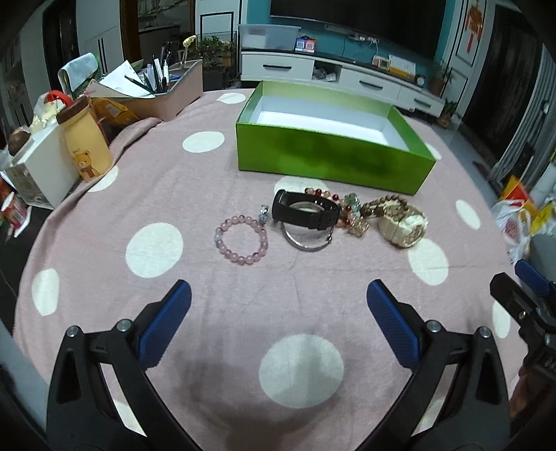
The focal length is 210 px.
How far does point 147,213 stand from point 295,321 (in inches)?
8.32

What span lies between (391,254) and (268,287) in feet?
0.483

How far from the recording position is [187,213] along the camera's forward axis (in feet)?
0.776

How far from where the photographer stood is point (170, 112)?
369mm

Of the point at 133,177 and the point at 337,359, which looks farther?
the point at 133,177

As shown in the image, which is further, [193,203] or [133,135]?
[133,135]

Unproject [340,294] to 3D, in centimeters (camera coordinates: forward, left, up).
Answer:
(19.2, -6.0, -7.2)

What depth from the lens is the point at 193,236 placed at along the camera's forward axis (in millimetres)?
219

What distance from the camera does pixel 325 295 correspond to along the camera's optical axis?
19.1cm

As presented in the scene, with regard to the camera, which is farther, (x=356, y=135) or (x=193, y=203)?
(x=356, y=135)

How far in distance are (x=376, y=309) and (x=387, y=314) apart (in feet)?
0.041

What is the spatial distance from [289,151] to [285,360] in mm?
230

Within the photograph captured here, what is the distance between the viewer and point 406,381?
13.3cm

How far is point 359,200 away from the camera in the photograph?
0.261 meters

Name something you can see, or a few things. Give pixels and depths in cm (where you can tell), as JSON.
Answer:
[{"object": "silver bangle", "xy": [305, 239]}, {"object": "white box", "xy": [45, 167]}, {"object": "open green box", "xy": [329, 160], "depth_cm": 26.0}, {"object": "black watch", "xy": [305, 209]}, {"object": "bear-print bottle", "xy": [85, 139]}, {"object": "pen organizer", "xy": [163, 90], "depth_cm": 34.8}]

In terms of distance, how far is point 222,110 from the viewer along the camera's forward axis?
41.2 centimetres

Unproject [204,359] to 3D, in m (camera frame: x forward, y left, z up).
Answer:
(0.145, 0.063, -0.118)

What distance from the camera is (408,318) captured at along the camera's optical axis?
70 mm
